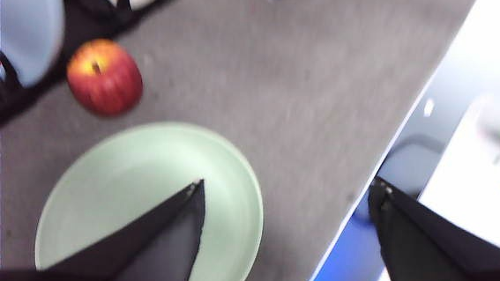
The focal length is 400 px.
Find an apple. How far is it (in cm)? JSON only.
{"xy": [104, 77], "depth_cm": 40.6}
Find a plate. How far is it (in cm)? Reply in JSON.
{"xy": [132, 176], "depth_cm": 41.5}
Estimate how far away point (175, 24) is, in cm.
53.5
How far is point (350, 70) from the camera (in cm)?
51.2
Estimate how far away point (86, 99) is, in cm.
41.0
